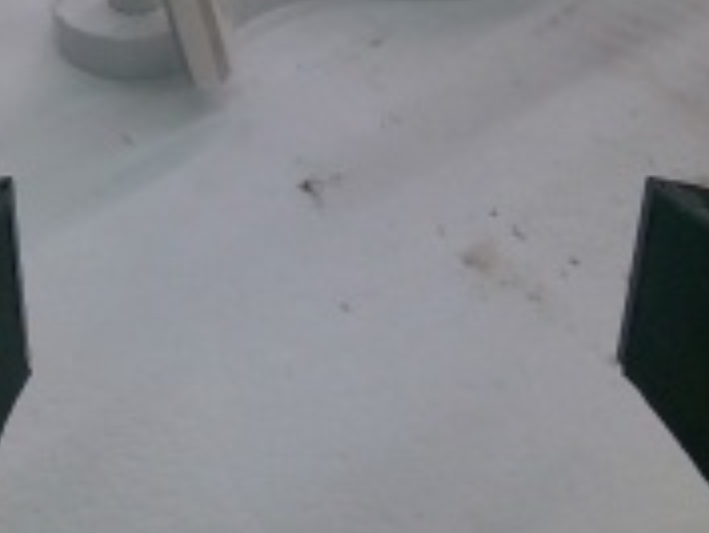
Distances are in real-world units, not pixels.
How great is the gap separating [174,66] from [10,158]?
0.206 ft

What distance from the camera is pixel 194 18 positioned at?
9.56 inches

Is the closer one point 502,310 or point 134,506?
point 134,506

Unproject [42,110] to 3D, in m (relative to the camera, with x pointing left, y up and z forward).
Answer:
(0.098, 0.049, 0.262)

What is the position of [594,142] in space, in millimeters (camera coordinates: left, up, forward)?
(-72, 38, 272)

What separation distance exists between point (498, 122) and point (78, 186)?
129 mm

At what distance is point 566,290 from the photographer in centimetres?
23.1

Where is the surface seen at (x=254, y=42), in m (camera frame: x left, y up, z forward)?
(0.035, 0.077, 0.294)

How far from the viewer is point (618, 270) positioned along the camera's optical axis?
238mm

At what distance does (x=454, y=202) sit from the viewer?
0.250 meters

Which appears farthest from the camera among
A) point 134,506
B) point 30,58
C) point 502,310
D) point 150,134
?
point 30,58

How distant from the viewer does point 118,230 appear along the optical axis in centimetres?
23.2

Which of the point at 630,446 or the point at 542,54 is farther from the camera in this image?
the point at 542,54

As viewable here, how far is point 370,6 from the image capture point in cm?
31.3

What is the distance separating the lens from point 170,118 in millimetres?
264

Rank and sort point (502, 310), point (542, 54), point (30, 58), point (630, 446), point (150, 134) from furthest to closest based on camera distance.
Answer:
point (542, 54) > point (30, 58) > point (150, 134) > point (502, 310) > point (630, 446)

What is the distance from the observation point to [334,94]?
0.911 ft

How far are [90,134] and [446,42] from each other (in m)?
0.126

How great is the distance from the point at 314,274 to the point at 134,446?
6.5cm

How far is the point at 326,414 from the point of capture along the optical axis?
200 mm

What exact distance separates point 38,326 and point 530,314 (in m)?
0.123

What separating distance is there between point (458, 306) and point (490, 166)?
0.181ft

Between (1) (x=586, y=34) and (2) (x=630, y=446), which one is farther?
(1) (x=586, y=34)
